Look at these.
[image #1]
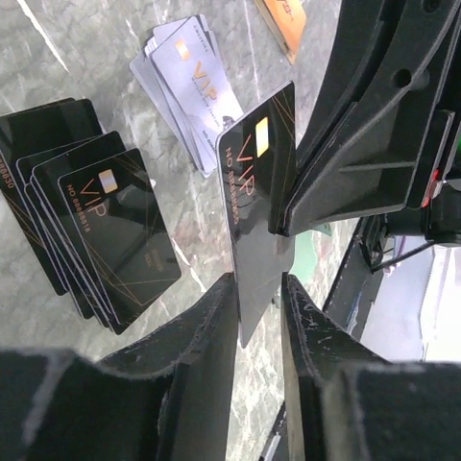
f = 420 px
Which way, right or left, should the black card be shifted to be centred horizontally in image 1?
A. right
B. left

A.

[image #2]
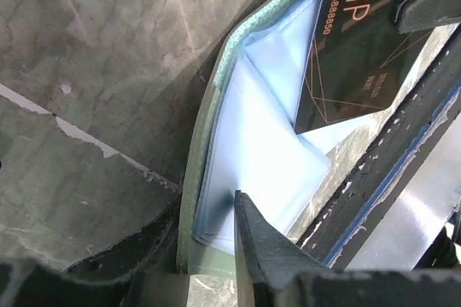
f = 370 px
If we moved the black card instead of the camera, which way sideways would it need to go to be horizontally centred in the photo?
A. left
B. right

A.

